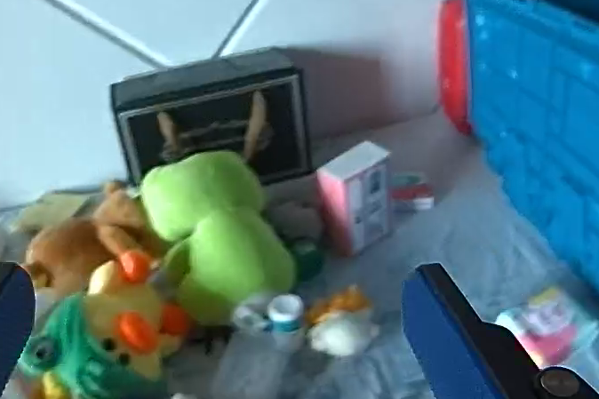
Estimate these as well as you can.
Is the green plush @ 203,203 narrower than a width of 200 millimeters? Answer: Yes.
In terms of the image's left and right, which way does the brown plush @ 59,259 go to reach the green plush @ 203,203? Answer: Right.
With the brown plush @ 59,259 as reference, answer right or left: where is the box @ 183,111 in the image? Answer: Right.
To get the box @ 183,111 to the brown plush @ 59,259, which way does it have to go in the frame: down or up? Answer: Down.
